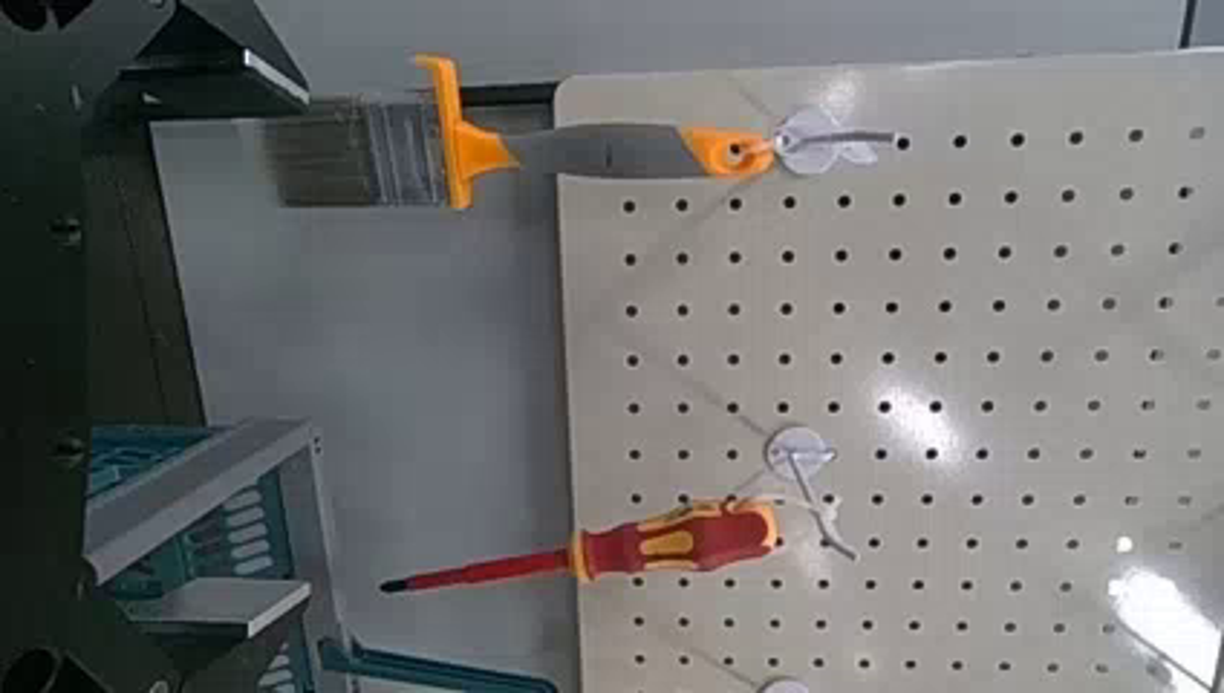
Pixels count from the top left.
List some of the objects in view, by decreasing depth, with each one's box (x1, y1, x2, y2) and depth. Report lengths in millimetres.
- white pegboard: [557, 52, 1224, 693]; 344 mm
- teal plastic basket: [87, 427, 315, 693]; 313 mm
- red and yellow screwdriver: [381, 500, 777, 592]; 290 mm
- orange and gray paintbrush: [266, 55, 892, 208]; 278 mm

